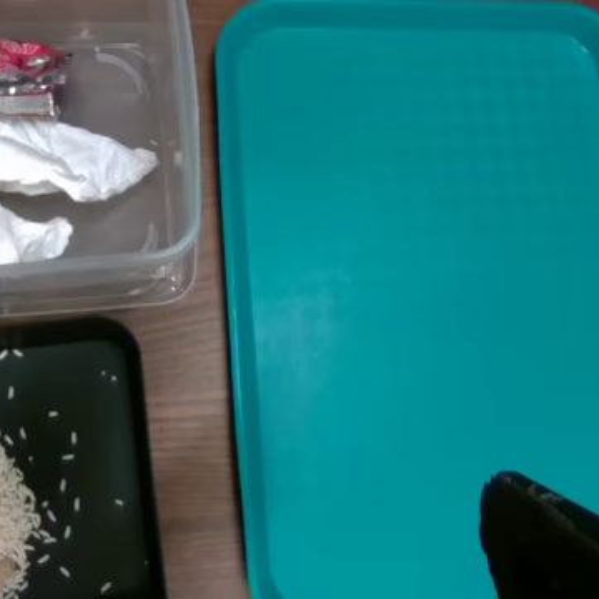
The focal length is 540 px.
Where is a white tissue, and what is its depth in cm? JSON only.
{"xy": [37, 157], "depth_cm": 29.8}
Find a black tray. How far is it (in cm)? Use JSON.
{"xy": [75, 376], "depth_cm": 32.3}
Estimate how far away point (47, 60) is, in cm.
31.3
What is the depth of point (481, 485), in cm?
33.8
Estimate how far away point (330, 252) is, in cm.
35.4
